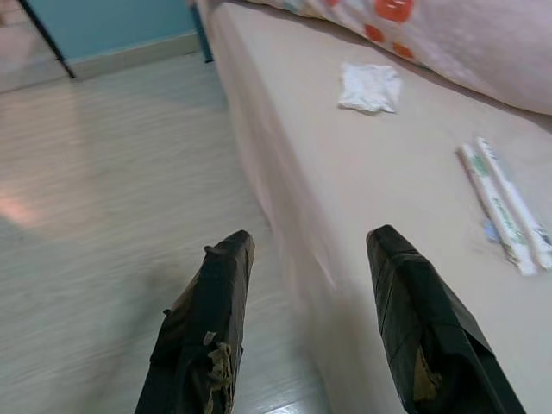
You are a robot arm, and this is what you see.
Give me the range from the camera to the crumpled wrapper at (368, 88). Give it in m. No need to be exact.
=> Around 0.41 m
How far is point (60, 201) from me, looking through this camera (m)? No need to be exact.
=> Around 0.91 m
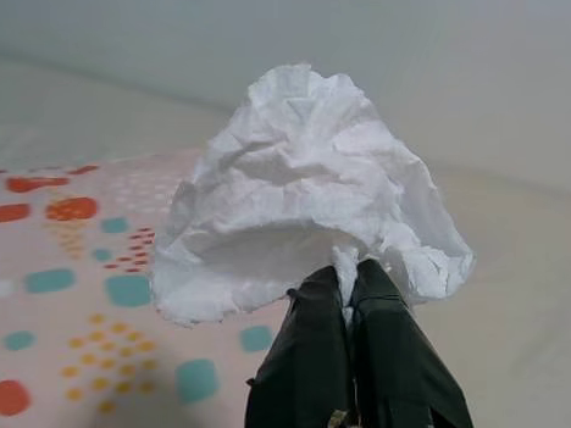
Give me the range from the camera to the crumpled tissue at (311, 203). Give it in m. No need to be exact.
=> Around 0.12 m
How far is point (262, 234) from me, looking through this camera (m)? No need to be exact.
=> Around 0.12 m
